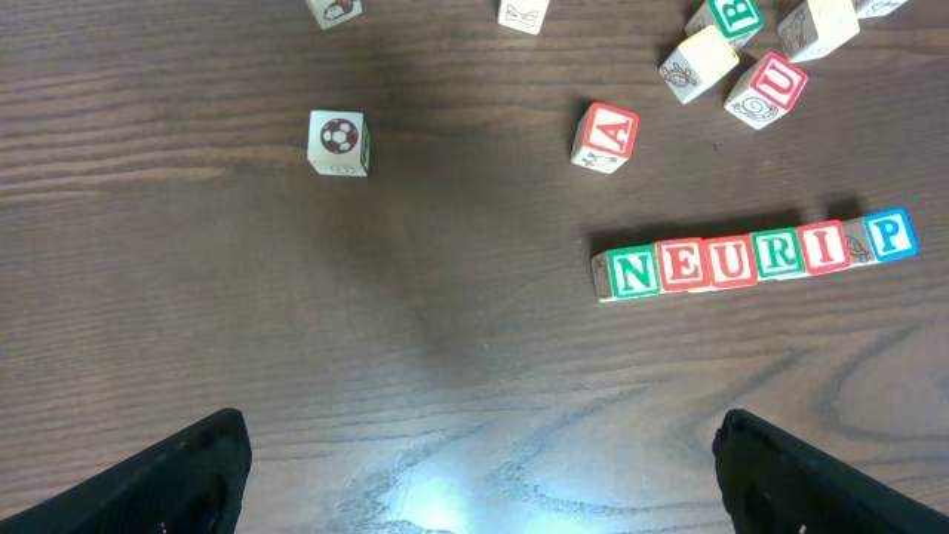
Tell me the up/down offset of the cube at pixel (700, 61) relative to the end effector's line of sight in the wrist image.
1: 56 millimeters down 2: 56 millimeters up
2: 56 millimeters up
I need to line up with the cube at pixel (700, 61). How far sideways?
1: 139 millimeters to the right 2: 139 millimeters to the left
1: 139 millimeters to the right
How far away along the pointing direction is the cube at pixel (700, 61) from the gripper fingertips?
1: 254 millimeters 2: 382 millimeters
1: 254 millimeters
